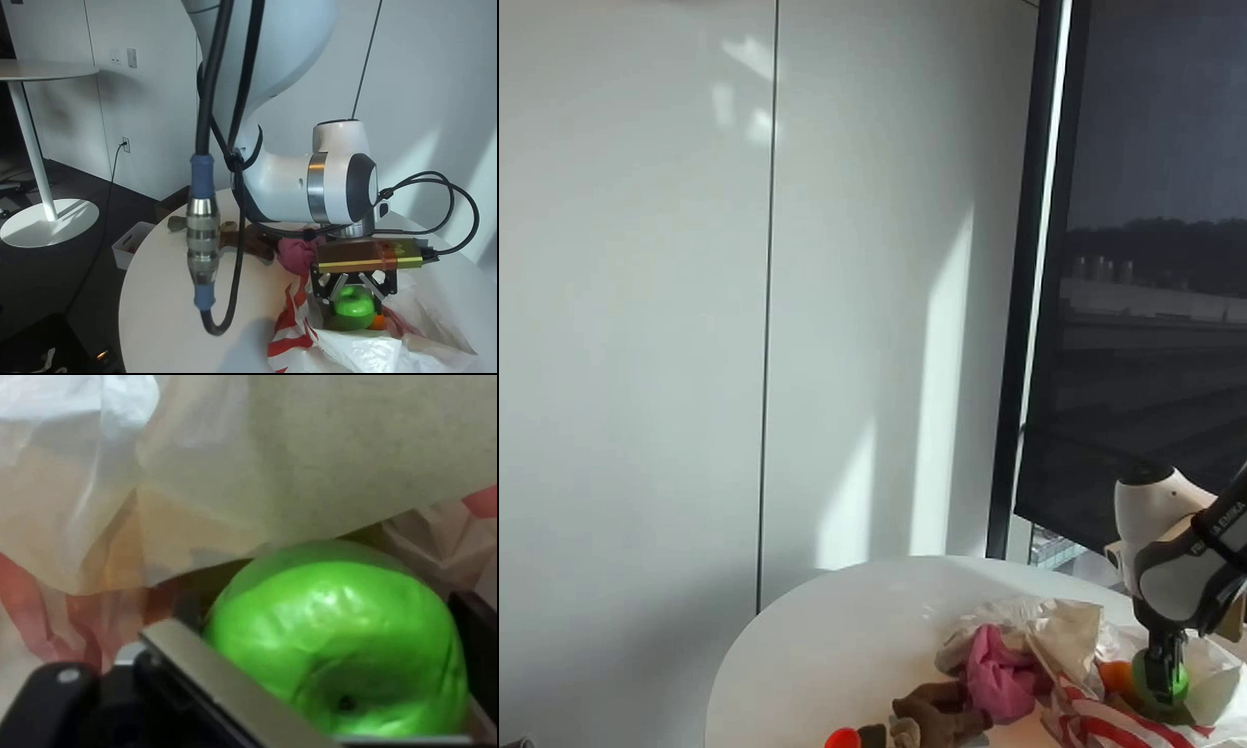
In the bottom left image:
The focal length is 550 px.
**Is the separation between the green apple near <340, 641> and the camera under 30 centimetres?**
yep

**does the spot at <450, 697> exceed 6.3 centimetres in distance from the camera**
yep

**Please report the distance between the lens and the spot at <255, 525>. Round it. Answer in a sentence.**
Relative to the camera, the spot at <255, 525> sits at a depth of 16 centimetres.

